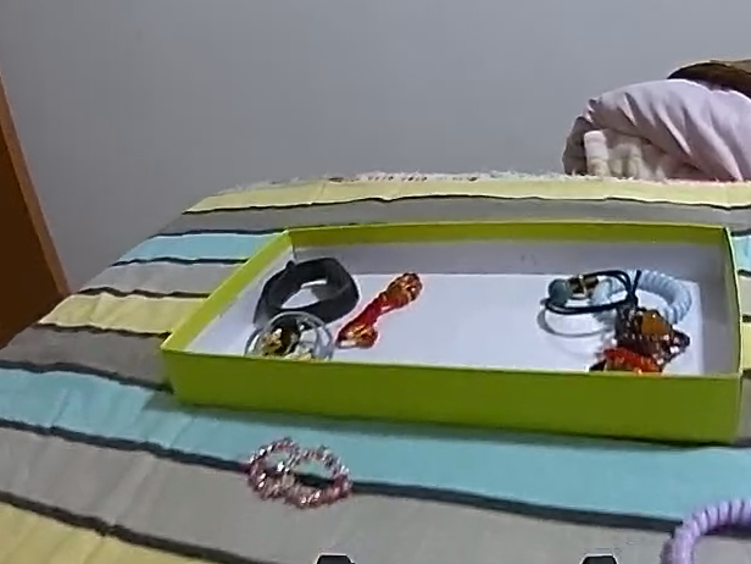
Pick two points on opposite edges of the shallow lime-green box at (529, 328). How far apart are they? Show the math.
True size ~ 29.3 cm
Edge pixels: (186, 317), (738, 335)
Apparent size = sqrt((738 - 186)**2 + (335 - 317)**2) = 552 px
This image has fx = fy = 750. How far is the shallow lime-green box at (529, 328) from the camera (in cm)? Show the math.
Distance = focal length * true size / apparent size = 750 * 29.3 / 552 = 39.8 cm
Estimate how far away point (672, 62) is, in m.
1.444
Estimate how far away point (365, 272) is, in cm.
46.9
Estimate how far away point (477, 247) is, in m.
0.443
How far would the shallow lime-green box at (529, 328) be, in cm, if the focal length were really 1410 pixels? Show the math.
Distance = focal length * true size / apparent size = 1410 * 29.3 / 552 = 74.8 cm
